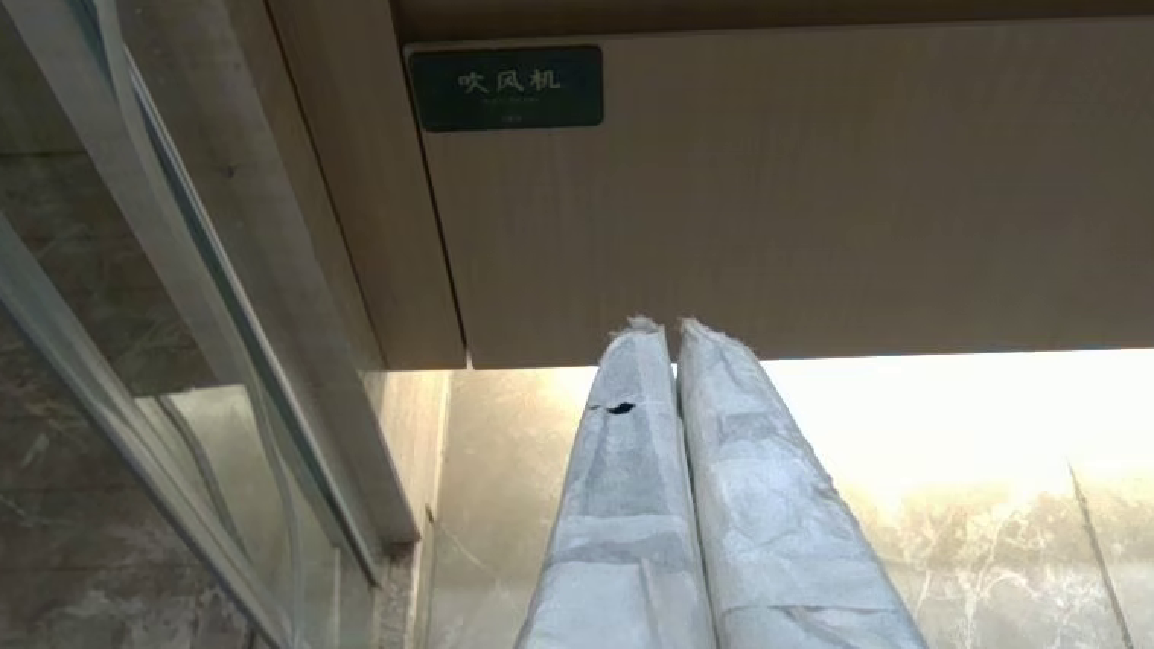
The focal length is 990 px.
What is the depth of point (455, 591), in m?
0.846
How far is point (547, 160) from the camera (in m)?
0.554
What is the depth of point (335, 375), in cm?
63.0
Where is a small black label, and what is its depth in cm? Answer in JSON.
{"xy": [486, 90], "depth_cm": 51.3}
